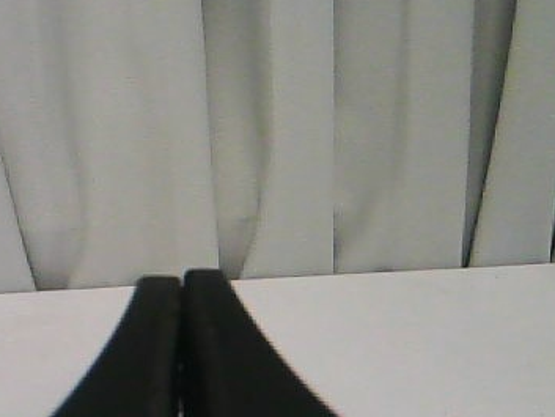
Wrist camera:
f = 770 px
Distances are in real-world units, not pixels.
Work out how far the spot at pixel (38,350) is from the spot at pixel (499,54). 43.9 cm.
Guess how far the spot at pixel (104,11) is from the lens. 58.4 cm.
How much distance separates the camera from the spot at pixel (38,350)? 58.4 cm.
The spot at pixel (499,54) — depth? 65.7 cm.
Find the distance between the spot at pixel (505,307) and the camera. 66.8 cm.
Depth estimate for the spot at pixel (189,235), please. 67.1 cm.
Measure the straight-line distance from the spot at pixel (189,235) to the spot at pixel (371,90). 19.8 cm.
